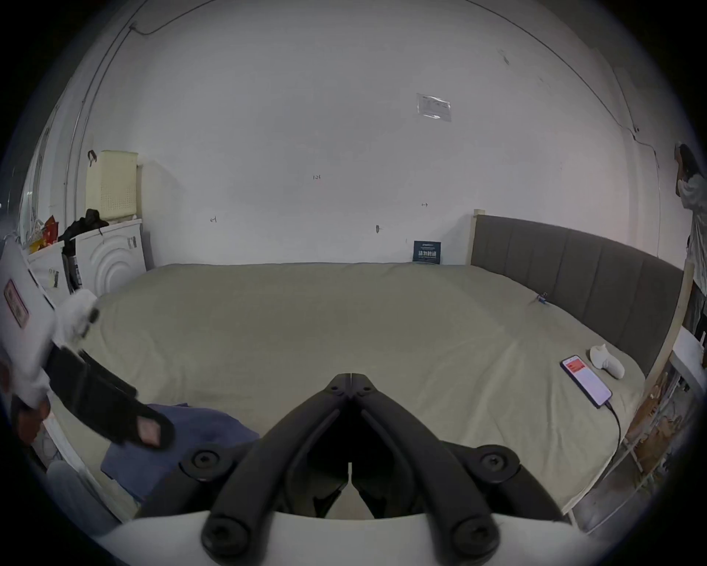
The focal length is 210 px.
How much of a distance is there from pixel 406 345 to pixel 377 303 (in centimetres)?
21.1

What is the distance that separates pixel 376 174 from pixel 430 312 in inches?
32.37

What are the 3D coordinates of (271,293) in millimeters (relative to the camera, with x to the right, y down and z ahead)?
(-279, 33, 673)

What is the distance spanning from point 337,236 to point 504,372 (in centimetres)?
100.0

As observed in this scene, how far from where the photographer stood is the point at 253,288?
71.7cm

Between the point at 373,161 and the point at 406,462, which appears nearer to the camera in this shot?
the point at 406,462

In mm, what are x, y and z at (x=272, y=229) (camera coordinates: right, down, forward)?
(-451, -302, 1086)

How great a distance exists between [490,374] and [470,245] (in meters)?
1.043

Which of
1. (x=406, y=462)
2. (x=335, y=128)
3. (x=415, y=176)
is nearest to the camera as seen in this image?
(x=406, y=462)

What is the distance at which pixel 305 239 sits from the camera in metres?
1.120

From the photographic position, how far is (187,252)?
1074 mm

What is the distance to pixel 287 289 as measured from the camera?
0.707 metres

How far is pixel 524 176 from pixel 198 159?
218.9 centimetres

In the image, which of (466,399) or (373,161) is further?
(373,161)

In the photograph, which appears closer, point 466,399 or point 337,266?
point 466,399

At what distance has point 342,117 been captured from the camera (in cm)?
90.4

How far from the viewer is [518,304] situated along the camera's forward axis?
547 millimetres

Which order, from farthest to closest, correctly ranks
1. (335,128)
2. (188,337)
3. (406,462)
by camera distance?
(335,128) → (188,337) → (406,462)

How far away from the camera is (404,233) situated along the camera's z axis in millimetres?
1148

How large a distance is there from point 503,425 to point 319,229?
3.642 feet

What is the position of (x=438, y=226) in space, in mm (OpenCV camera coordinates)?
(502, -338, 1144)

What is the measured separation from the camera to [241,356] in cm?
36.1

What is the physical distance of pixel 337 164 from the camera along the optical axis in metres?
0.997
